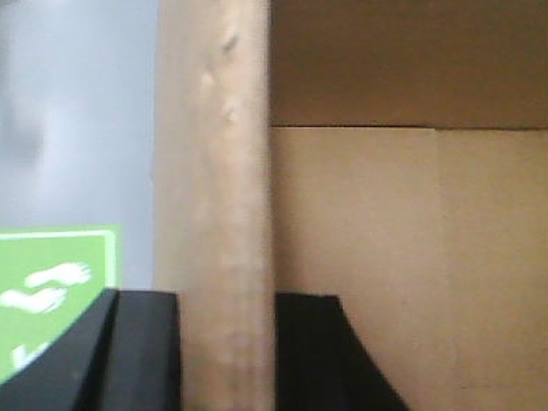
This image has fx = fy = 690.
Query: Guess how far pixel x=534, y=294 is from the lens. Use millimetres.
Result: Around 342mm.
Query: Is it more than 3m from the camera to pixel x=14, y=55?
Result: no
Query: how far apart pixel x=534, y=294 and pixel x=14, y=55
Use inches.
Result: About 62.3in.
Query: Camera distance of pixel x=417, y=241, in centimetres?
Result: Close to 33.3cm.
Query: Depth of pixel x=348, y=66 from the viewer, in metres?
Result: Roughly 0.272m.
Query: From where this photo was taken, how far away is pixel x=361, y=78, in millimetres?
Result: Pixel x=361, y=78 sits about 285mm away.
